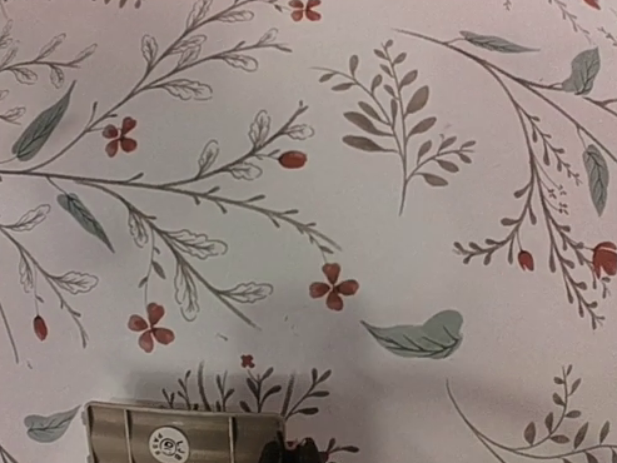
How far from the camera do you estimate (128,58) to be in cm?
13.4

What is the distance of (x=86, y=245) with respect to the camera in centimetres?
12.3

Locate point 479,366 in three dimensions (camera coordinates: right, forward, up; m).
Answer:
(0.049, 0.111, -0.038)

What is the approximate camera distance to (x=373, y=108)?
125mm

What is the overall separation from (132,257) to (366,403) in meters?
0.081

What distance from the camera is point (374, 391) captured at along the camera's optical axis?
111mm

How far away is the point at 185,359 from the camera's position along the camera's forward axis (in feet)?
0.379

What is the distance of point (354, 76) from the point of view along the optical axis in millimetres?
127

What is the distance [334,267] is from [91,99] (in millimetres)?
101

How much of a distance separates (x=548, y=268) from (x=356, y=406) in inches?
2.74

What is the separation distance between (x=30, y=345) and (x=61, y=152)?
0.068 metres

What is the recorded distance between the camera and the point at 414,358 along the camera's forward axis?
112mm

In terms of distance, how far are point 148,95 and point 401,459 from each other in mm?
138

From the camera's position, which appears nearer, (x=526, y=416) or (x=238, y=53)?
(x=526, y=416)

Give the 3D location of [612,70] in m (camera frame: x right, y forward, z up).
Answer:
(0.114, 0.124, 0.060)

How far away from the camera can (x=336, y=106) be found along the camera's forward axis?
0.412 ft

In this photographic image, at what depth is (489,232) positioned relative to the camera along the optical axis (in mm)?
117

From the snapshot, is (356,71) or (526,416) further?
(356,71)

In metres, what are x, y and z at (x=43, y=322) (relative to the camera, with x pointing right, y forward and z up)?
(-0.087, 0.119, -0.030)

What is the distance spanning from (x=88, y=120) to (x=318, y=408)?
0.119m
